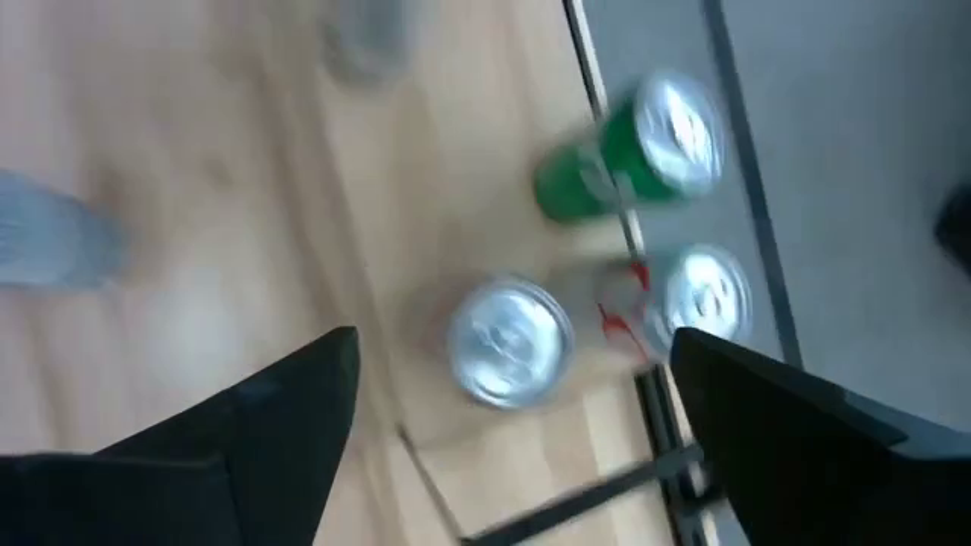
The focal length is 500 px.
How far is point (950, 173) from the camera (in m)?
1.827
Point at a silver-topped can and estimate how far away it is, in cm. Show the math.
Location: (510, 331)
Edge pixels: (464, 388), (553, 299)
Apparent size = √((553 − 464)² + (388 − 299)²) = 126 px
Physical size ≈ 5.7 cm
Distance from the camera = focal length × physical size / apparent size = 500 × 5.7 / 126 = 22.6 cm
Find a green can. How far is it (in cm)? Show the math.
Location: (653, 146)
Edge pixels: (617, 103), (637, 201)
Apparent size = √((637 − 617)² + (201 − 103)²) = 100 px
Physical size ≈ 5.3 cm
Distance from the camera = focal length × physical size / apparent size = 500 × 5.3 / 100 = 26.5 cm
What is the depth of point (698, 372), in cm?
9.6
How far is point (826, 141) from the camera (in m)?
1.657
